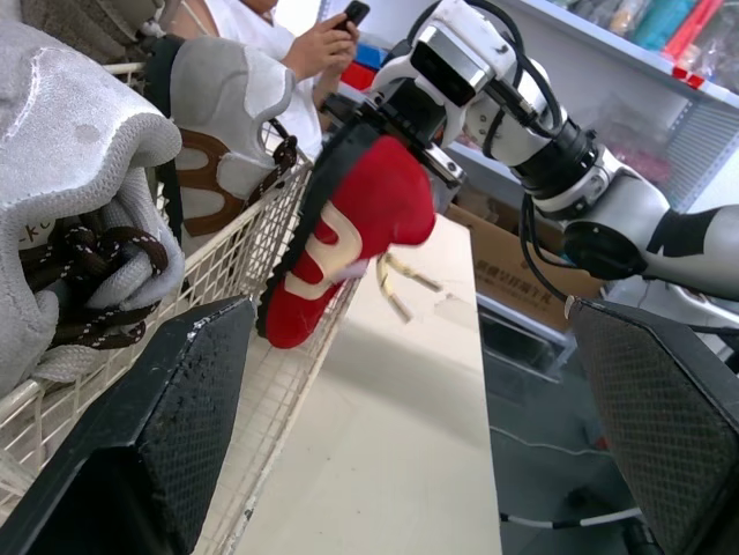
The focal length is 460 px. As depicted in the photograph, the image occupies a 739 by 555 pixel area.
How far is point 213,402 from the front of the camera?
77 mm

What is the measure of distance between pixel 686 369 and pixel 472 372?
401mm

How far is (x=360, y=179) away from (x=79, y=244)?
0.443 feet

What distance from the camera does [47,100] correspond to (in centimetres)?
9.8

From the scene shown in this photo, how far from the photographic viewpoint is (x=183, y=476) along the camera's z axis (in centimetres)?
6.6

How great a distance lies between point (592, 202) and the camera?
1.195ft

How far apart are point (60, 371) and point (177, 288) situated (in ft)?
0.134

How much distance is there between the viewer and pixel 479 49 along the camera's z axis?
0.261m

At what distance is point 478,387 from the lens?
1.439 feet

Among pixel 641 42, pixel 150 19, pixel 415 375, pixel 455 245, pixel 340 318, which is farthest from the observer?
pixel 641 42

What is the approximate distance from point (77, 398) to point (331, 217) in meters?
0.139

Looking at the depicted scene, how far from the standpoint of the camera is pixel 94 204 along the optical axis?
0.100 metres

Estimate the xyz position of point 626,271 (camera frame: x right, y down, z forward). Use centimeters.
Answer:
(20.8, -0.4, 36.9)

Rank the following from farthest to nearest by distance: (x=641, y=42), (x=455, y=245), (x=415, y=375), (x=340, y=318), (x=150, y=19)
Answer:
(x=641, y=42)
(x=455, y=245)
(x=415, y=375)
(x=340, y=318)
(x=150, y=19)

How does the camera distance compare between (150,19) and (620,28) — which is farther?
(620,28)

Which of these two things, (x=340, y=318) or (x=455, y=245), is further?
(x=455, y=245)

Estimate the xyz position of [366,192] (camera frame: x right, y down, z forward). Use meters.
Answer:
(-0.002, -0.042, 0.230)

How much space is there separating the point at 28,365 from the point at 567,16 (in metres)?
1.566

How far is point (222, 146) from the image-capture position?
0.224 meters

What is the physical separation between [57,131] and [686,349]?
0.127 m

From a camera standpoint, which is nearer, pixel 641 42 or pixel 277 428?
pixel 277 428

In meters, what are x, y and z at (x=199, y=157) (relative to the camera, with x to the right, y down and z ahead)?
(-0.087, -0.060, 0.229)

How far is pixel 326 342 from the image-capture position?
257 millimetres
